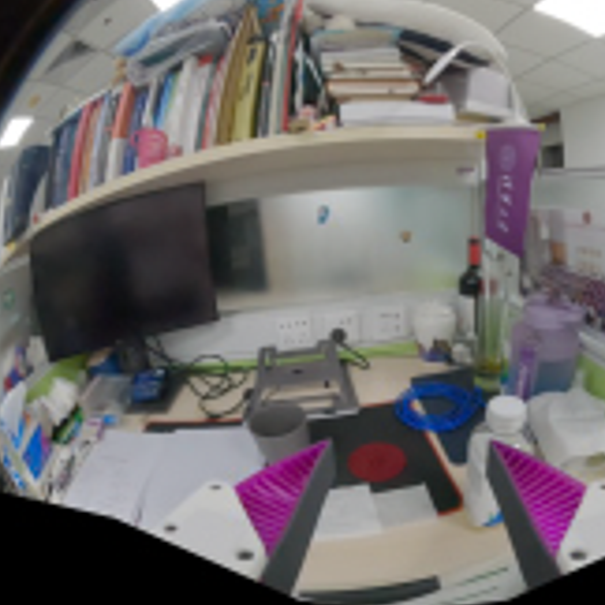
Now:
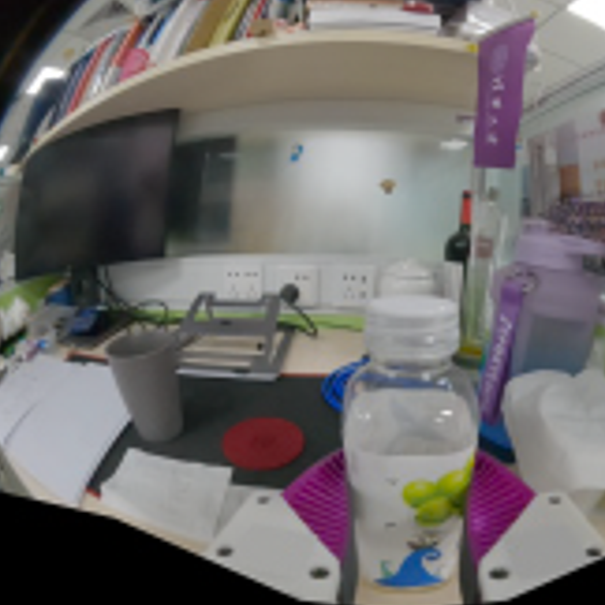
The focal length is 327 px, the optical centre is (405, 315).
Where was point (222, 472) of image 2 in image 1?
[362, 488]
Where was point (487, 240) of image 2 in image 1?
[494, 282]
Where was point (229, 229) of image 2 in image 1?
[267, 285]
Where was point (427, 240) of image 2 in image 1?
[443, 276]
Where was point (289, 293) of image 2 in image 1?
[338, 335]
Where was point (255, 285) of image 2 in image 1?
[306, 332]
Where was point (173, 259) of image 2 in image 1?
[224, 320]
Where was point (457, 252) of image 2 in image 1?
[468, 287]
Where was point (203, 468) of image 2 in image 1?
[348, 489]
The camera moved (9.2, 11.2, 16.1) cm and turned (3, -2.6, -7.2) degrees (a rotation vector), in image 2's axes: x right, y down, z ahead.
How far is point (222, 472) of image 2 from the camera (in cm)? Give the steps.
Match in image 1: (362, 488)
Lens distortion: too large to triangulate
Estimated depth ≈ 23.4 cm
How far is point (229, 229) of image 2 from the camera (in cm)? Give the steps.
Match in image 1: (267, 285)
Lens distortion: too large to triangulate
Estimated depth ≈ 59.6 cm
